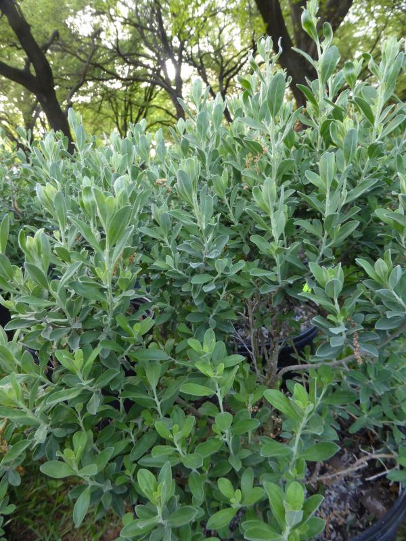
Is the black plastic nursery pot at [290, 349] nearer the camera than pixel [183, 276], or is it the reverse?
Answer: Pixel [183, 276] sits closer.
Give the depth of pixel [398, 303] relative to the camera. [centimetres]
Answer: Roughly 86.3 centimetres from the viewpoint.
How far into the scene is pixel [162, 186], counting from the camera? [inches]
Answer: Roughly 46.3 inches.
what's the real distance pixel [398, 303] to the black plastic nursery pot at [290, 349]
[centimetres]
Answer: Around 62.2 centimetres.
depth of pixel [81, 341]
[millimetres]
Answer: Depth: 903 millimetres.
